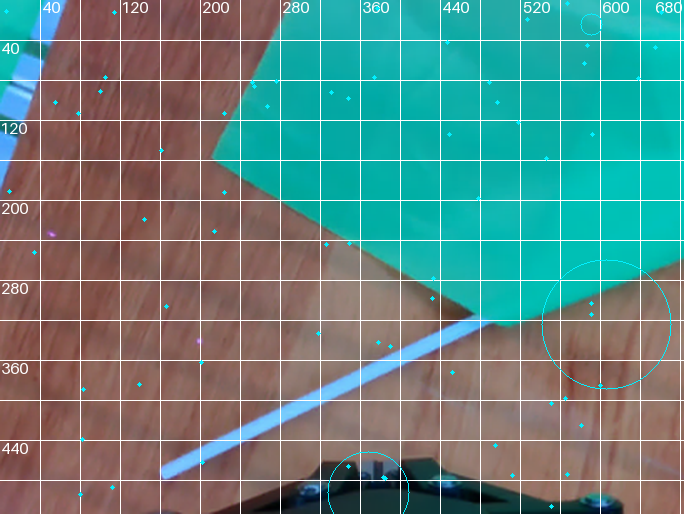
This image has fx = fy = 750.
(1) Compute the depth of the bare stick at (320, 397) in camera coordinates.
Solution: Relative to the camera, the bare stick at (320, 397) sits at a depth of 38.1 cm.
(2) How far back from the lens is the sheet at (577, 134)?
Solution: In this image, the depth of the sheet at (577, 134) is roughly 36.0 cm.
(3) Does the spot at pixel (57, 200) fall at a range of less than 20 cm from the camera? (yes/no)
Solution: No
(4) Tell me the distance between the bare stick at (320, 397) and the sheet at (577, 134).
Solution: The segment joining the bare stick at (320, 397) and the sheet at (577, 134) has a length of 18.1 cm.
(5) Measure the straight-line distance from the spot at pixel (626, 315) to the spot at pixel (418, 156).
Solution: The segment joining the spot at pixel (626, 315) and the spot at pixel (418, 156) has a length of 13.0 cm.
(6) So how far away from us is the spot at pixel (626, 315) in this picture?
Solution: The spot at pixel (626, 315) lies at roughly 37.0 cm from the camera.
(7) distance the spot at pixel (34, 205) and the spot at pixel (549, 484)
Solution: The distance from the spot at pixel (34, 205) to the spot at pixel (549, 484) is 29.5 cm.
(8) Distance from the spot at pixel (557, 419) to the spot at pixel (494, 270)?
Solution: The Euclidean distance from the spot at pixel (494, 270) to the spot at pixel (557, 419) measures 8.4 cm.
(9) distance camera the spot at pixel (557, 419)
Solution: The spot at pixel (557, 419) has a depth from the camera of 37.5 cm.
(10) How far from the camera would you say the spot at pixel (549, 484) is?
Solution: The distance between the camera and the spot at pixel (549, 484) comes out to 37.6 cm.
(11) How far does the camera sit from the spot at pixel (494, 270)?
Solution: The distance from the camera to the spot at pixel (494, 270) is 36.7 cm.
